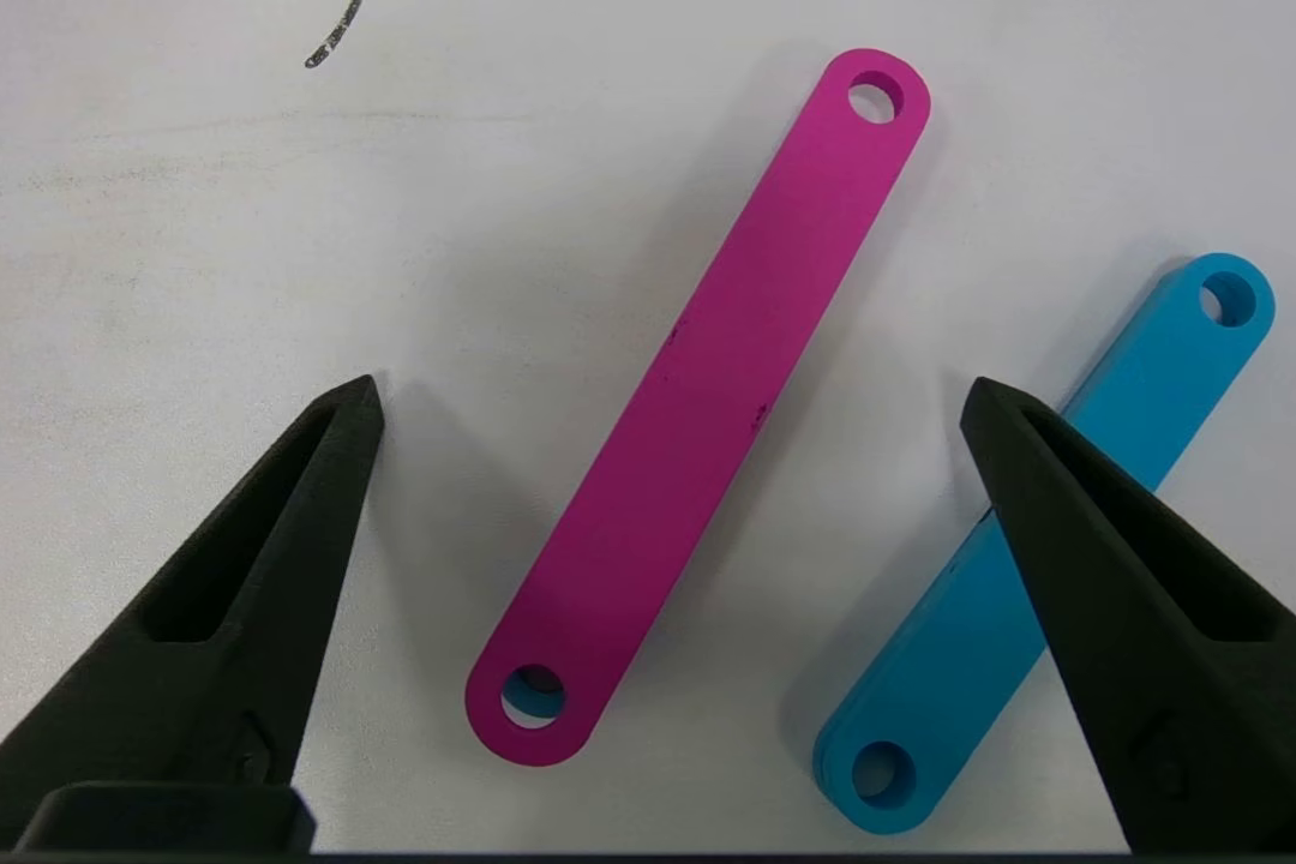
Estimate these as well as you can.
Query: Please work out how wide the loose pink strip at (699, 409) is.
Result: approximately 2.0 cm
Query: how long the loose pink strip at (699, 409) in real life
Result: approximately 13.1 cm
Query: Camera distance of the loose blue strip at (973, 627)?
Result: approximately 12.2 cm
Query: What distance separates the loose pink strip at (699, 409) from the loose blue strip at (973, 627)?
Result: approximately 5.5 cm
